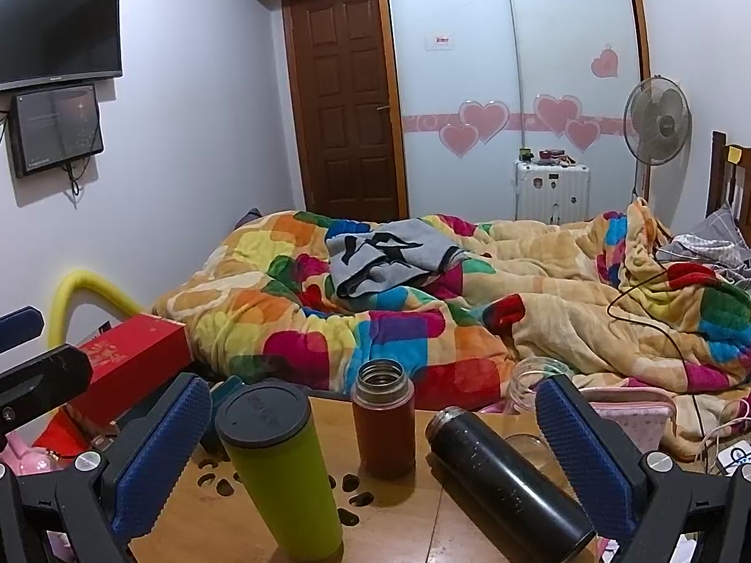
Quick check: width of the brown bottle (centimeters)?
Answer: 5.7cm.
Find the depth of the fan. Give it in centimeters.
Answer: 131.2cm.
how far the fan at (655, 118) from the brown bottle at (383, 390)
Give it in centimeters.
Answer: 180.3cm.
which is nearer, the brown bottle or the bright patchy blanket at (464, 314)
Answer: The brown bottle.
